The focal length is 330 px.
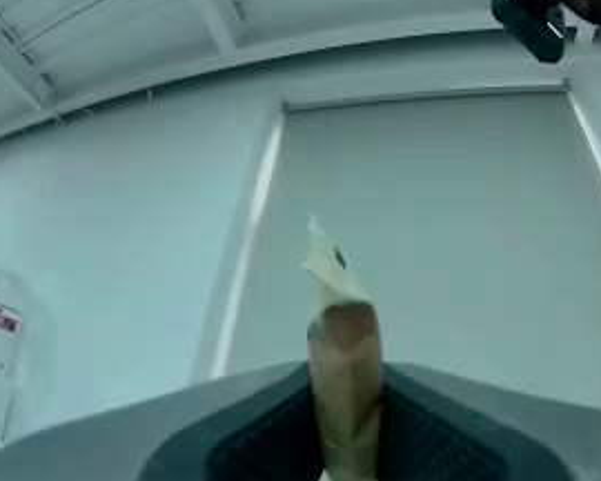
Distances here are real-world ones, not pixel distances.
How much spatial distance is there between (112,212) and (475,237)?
1742 mm

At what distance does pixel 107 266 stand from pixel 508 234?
174.7 centimetres

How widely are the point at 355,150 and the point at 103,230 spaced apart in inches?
52.78

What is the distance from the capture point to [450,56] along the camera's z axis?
56.24 inches

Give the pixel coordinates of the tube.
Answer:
(350, 395)

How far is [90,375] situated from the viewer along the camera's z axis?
4.144 ft

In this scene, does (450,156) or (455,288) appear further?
(450,156)

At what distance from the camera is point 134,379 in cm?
118.8

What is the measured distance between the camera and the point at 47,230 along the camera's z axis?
1.84 m

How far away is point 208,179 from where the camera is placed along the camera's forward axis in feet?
5.08

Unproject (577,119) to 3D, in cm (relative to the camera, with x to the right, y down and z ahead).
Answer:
(135.1, -57.0, 124.7)

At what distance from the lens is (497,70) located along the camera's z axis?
136.7 cm

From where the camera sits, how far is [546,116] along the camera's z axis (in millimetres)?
1313

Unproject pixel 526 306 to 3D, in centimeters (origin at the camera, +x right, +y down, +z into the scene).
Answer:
(78.0, 25.1, 102.1)

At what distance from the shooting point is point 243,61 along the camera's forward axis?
1.75m

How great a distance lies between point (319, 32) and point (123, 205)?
1.36 meters

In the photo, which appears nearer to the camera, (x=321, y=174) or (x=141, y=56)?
(x=321, y=174)

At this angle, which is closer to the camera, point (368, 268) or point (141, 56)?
point (368, 268)
